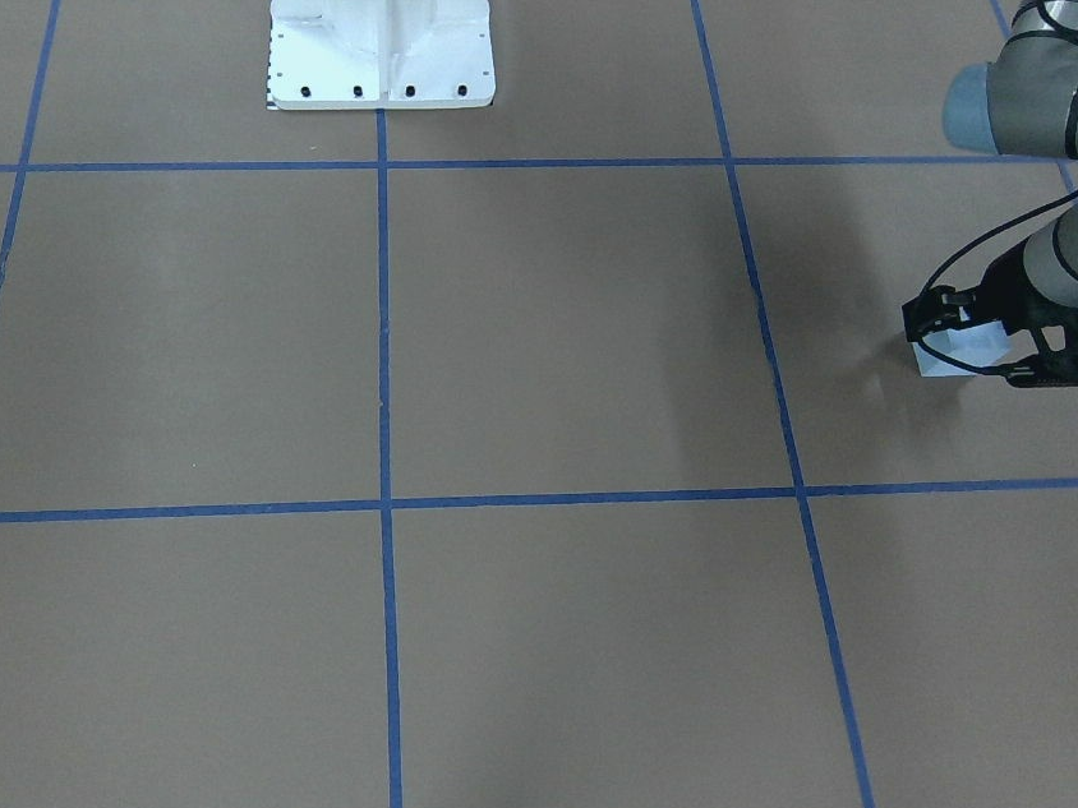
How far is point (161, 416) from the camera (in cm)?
86.5
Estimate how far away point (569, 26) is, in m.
1.109
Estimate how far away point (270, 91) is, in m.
1.022
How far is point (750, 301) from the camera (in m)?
0.951
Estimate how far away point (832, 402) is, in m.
0.902
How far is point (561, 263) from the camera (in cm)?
95.7
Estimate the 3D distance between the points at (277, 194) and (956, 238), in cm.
76.3
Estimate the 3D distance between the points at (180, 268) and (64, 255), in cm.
12.1
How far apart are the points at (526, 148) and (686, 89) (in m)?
0.220
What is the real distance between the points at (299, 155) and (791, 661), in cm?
73.2
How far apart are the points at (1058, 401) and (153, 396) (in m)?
0.926
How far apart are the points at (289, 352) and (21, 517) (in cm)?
29.1
